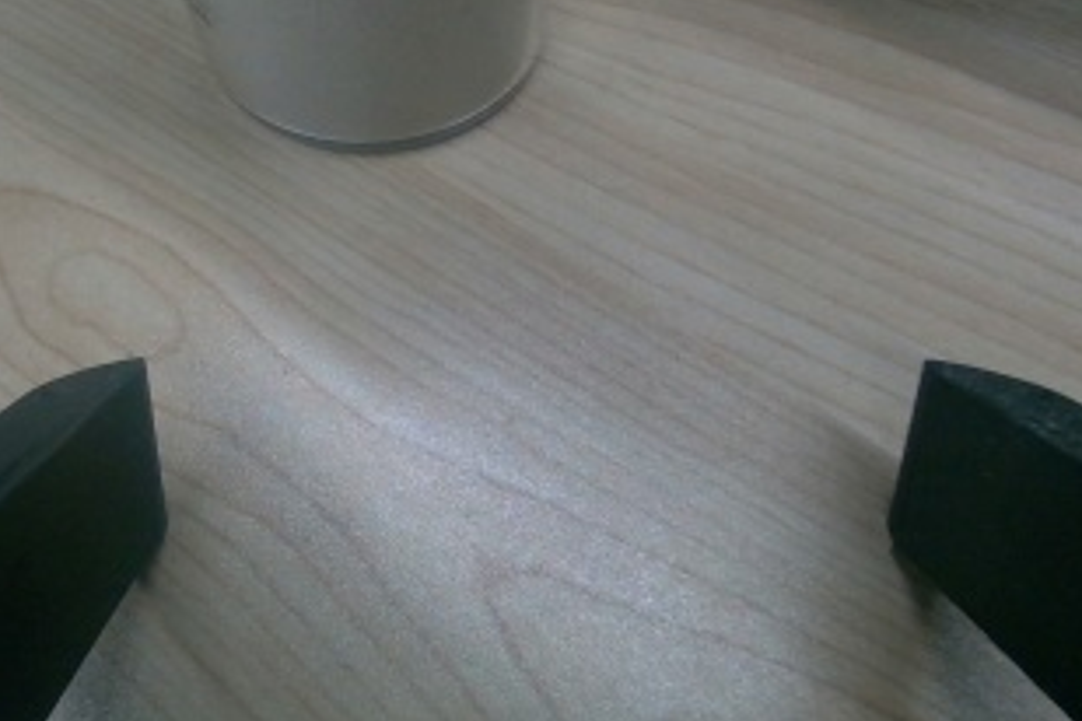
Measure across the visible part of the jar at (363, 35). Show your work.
Physical size ~ 4.5 cm
Endpoints: (201, 35), (541, 35)
Size in pixels = 541 - 201 = 340 px
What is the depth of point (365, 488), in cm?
8.3
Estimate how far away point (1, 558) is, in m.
0.05
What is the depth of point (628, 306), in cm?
9.4
